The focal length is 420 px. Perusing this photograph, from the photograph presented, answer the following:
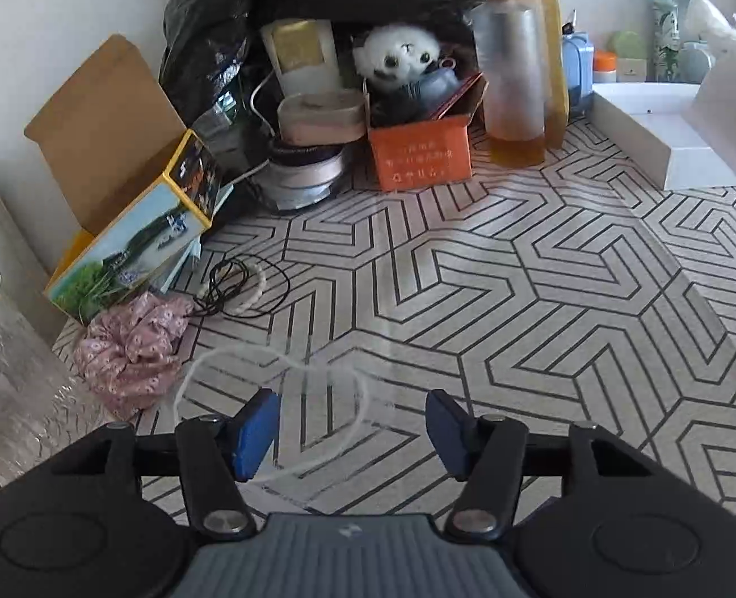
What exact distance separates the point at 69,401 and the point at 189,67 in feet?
0.909

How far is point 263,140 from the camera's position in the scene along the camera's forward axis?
1.230 ft

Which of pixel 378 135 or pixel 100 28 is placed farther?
pixel 100 28

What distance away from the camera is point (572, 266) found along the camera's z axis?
0.252 metres

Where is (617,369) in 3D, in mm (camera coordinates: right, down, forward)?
(131, 36, 193)

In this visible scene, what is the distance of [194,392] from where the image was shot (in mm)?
234

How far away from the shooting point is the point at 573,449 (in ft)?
0.257

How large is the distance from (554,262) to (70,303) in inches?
13.91

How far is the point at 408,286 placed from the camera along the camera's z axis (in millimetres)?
270

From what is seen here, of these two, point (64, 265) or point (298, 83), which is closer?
point (64, 265)

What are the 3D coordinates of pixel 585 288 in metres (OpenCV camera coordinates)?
(0.133, -0.007, 0.236)

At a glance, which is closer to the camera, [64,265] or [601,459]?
[601,459]

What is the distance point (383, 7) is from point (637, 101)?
320 mm

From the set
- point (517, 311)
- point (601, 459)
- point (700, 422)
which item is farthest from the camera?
point (517, 311)

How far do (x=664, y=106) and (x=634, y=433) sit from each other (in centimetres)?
43.8

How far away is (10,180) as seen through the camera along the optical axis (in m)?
0.522

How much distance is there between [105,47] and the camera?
282 millimetres

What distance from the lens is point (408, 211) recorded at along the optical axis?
331 mm

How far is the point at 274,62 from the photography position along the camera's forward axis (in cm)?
34.9

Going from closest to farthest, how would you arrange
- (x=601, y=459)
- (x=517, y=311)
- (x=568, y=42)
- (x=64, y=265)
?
(x=601, y=459) → (x=517, y=311) → (x=64, y=265) → (x=568, y=42)

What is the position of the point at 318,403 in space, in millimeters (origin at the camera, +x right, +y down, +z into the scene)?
(-26, 55, 218)

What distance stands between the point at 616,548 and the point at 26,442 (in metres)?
0.234

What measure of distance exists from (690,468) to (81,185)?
506mm
